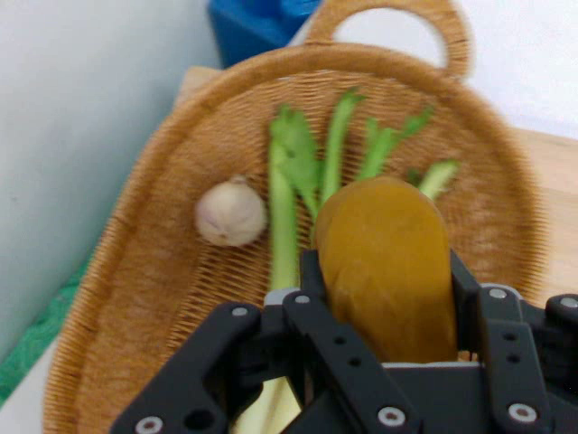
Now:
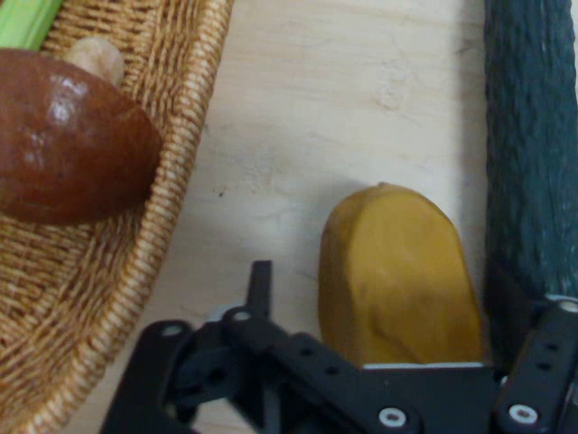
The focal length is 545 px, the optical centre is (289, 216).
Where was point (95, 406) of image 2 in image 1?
out of view
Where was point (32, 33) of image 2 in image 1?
hidden
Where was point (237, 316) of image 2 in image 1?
on the gripper
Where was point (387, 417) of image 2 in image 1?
on the gripper
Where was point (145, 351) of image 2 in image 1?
on the gripper
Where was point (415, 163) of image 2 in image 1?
out of view
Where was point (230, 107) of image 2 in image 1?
hidden
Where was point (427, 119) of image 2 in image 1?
out of view
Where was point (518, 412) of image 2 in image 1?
on the gripper
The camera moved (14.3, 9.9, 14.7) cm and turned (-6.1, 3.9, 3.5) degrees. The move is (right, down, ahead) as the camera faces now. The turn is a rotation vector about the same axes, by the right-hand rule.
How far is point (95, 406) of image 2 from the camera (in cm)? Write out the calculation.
Same point in image 1: out of view, so can't triangulate
Depth by eye ~ 21.3 cm
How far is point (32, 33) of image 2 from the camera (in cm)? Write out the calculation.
Same point in image 1: hidden, so can't triangulate
Depth by eye ~ 23.4 cm
